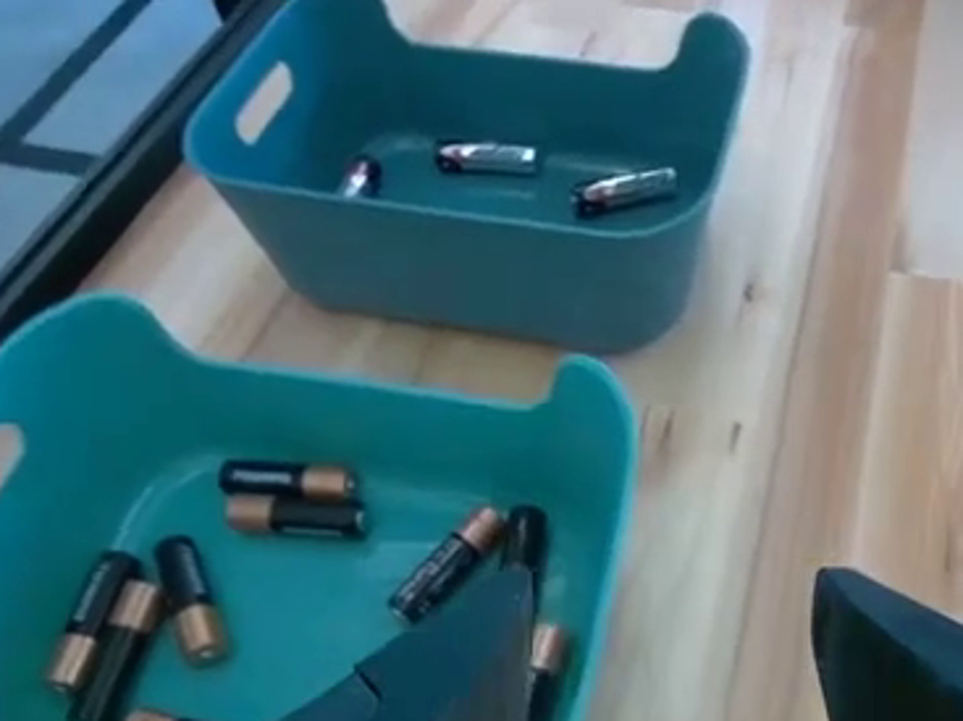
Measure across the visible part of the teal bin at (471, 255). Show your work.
Real span ≈ 21.9 cm
Opposite edges: (198, 108), (711, 193)
Apparent span = √((711 − 198)² + (193 − 108)²) = 520 px
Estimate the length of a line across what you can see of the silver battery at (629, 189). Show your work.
Real span ≈ 4.8 cm
Opposite edges: (576, 202), (676, 178)
Apparent span = √((676 − 576)² + (202 − 178)²) = 103 px
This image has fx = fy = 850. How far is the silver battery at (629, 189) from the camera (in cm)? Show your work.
Depth = focal length × real span / apparent span = 850 × 4.8 / 103 = 39.6 cm
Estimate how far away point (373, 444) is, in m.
0.31
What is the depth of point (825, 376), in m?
0.35
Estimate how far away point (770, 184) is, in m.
0.42
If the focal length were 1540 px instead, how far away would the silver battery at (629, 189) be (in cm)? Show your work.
Depth = focal length × real span / apparent span = 1540 × 4.8 / 103 = 71.8 cm
